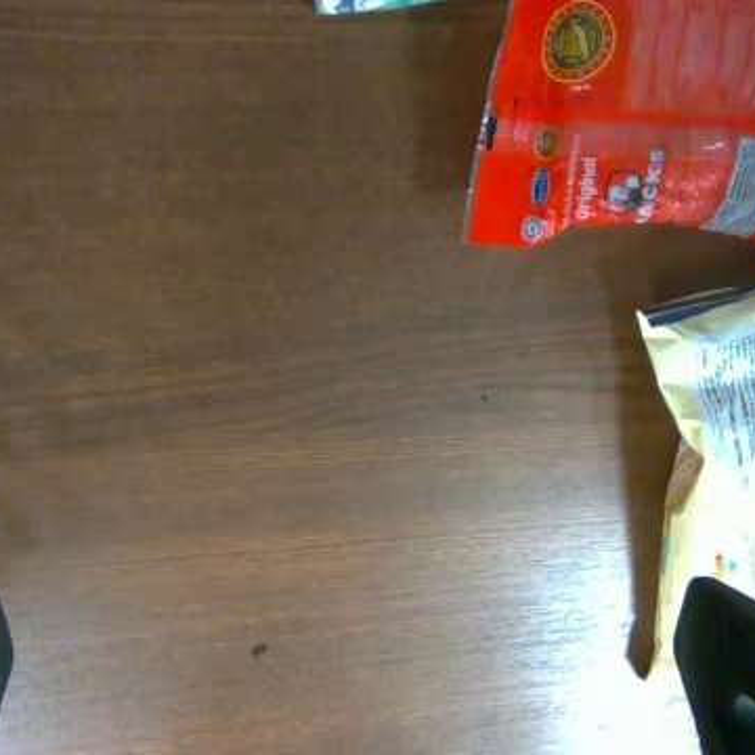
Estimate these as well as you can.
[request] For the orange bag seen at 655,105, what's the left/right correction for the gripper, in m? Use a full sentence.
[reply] In the left-right direction, the orange bag seen at 655,105 is displaced from the claw by 0.121 meters to the right.
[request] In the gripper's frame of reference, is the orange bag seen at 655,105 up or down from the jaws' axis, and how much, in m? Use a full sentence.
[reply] The gripper's vertical error to the orange bag seen at 655,105, expressed in its own frame, is 0.052 meters up.
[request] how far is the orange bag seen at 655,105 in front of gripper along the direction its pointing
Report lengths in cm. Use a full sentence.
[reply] Along the tool axis, the orange bag seen at 655,105 sits beyond the tool tip by 21.6 centimeters.
